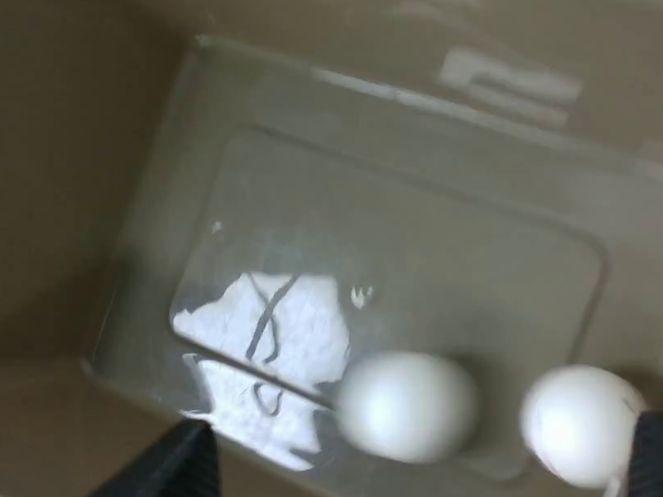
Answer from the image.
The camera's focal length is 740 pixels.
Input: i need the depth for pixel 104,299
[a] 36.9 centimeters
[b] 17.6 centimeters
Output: [a]
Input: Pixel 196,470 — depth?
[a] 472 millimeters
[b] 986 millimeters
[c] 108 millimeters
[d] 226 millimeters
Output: [c]
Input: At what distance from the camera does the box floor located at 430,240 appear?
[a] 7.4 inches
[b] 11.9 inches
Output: [b]
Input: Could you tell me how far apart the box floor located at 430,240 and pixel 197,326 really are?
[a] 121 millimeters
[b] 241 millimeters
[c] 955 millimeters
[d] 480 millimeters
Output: [a]
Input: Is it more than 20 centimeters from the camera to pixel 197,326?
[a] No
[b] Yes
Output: [b]
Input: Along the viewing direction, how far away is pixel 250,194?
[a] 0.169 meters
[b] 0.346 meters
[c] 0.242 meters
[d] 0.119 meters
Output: [b]
